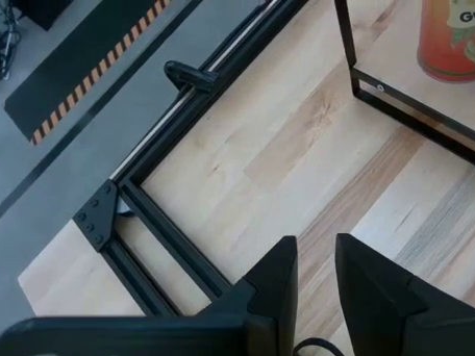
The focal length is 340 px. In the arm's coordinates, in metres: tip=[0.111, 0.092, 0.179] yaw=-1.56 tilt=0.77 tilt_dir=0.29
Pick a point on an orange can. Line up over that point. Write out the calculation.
Orange can: pixel (461, 36)
Spot straight below the gripper: (356, 296)
Offset right in the picture: about 0.093 m
Offset up in the picture: about 0.164 m
Picture right, in the arm's axes = (cos(yaw), sin(yaw)) = (cos(-1.56), sin(-1.56)) = (0.011, -1.000)
Picture up, in the arm's axes = (-sin(yaw), cos(yaw)) = (1.000, 0.011)
Move = offset right * picture right + offset up * picture up = 0.093 * (0.011, -1.000) + 0.164 * (1.000, 0.011) = (0.165, -0.091) m
Target = tip + move = (0.111, 0.092) + (0.165, -0.091) = (0.276, 0.001) m
Distance to move = sqrt(0.165^2 + (-0.091)^2) = 0.188 m
Already lined up (within 0.02 m)? 0.188 >= 0.02, so no
